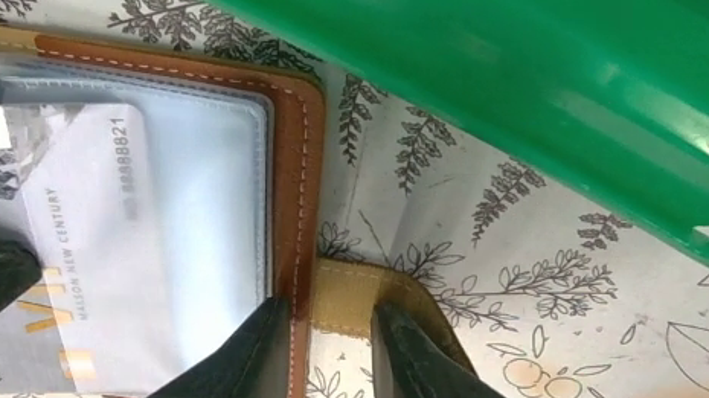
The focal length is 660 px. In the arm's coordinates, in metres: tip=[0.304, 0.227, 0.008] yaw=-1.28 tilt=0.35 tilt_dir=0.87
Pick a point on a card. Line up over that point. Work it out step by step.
Card: pixel (25, 173)
Spot straight below the gripper: (333, 306)
Gap right in the picture ≈ -0.062 m
Gap up in the picture ≈ 0.034 m
Picture right, in the arm's axes = (cos(yaw), sin(yaw)) = (cos(-1.28), sin(-1.28)) = (0.287, -0.958)
Picture up, in the arm's axes = (-sin(yaw), cos(yaw)) = (0.958, 0.287)
Move = gap right × picture right + gap up × picture up = -0.062 × (0.287, -0.958) + 0.034 × (0.958, 0.287) = (0.015, 0.069) m
New position = tip + move = (0.304, 0.227) + (0.015, 0.069) = (0.319, 0.296) m
Length of the move = √(0.015² + 0.069²) = 0.071 m
Lined up to begin with (within 0.02 m)? 0.071 ≥ 0.02, so no
